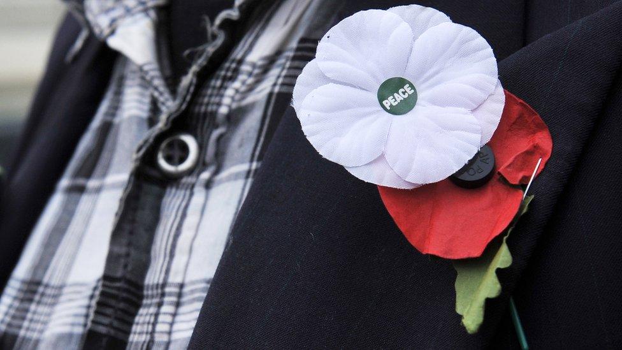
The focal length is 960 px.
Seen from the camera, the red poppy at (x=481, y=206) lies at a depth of 30 cm.
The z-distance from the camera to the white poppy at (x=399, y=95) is 30 cm.
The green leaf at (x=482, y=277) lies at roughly 30 cm from the camera.
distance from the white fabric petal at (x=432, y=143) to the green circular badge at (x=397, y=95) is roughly 2 cm
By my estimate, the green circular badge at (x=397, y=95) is 30 cm from the camera.
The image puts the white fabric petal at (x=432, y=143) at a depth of 29 cm.
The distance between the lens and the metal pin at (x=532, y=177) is 31 cm.
